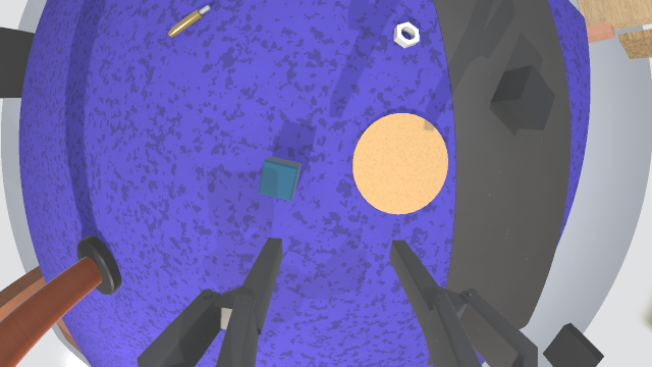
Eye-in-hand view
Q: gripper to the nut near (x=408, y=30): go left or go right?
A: It's right for the nut near (x=408, y=30).
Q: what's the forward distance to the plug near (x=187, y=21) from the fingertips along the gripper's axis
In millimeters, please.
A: I'd say 67 mm.
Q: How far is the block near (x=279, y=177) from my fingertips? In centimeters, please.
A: It measures 6.8 cm.
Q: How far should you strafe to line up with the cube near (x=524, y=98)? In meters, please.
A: 0.158 m right to line up with the cube near (x=524, y=98).
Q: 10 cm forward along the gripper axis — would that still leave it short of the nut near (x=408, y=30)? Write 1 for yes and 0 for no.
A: 0
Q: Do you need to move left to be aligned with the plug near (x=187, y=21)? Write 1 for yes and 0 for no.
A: 1
